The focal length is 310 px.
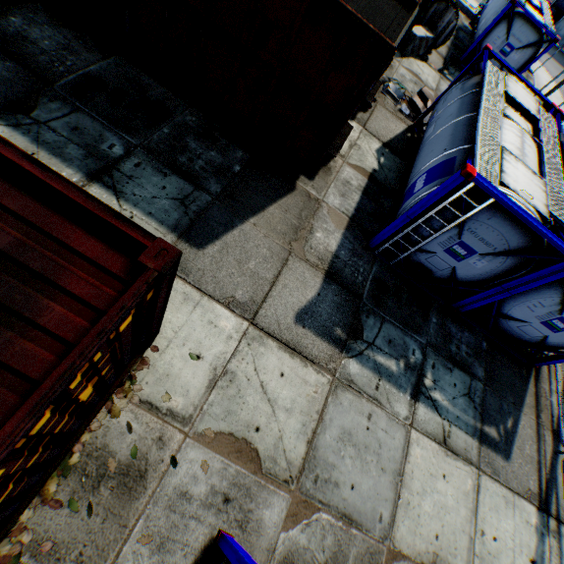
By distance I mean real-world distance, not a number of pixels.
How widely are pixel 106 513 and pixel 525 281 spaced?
8596 millimetres

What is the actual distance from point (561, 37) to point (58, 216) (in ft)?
151

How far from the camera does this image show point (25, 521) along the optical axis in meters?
3.94

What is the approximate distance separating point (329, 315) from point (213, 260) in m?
2.72

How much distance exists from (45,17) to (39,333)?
852 cm

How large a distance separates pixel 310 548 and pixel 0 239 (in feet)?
19.0

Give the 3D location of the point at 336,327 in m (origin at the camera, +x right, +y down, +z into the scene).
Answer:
(1.18, 0.97, 6.79)

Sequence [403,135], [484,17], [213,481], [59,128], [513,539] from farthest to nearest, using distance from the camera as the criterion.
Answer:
[484,17], [403,135], [513,539], [59,128], [213,481]

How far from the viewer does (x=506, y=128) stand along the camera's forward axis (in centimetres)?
734

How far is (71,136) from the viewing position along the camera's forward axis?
19.8ft

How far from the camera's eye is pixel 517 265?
680 cm

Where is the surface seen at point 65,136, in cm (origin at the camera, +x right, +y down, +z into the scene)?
(-415, -281, 600)

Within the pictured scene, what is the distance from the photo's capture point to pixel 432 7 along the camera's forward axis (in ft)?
44.8

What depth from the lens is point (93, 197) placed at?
2.68 metres

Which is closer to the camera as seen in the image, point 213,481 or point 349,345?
point 213,481

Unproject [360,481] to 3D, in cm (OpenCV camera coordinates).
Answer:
(140, 357, 574)

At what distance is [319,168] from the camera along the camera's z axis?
856cm

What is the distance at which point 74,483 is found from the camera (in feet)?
13.9

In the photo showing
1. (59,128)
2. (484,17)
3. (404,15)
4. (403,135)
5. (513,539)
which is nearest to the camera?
(404,15)

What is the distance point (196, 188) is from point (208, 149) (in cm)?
121

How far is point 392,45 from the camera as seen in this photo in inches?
202

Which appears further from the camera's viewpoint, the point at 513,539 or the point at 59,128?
the point at 513,539

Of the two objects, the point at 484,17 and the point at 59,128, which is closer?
the point at 59,128
